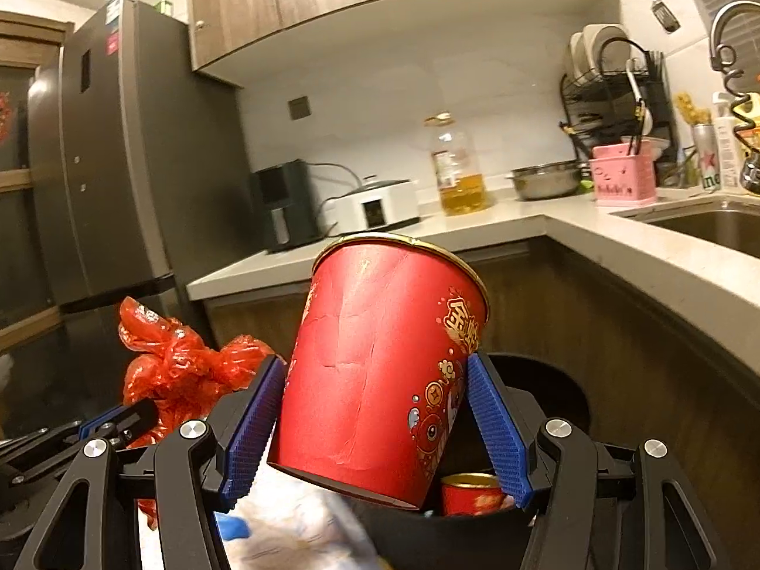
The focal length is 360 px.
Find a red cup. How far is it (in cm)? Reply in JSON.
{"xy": [394, 320], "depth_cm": 10.8}
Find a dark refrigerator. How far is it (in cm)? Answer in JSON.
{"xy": [139, 164], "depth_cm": 80.2}
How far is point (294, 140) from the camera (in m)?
1.37
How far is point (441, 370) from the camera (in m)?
0.11
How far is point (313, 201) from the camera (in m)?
1.27
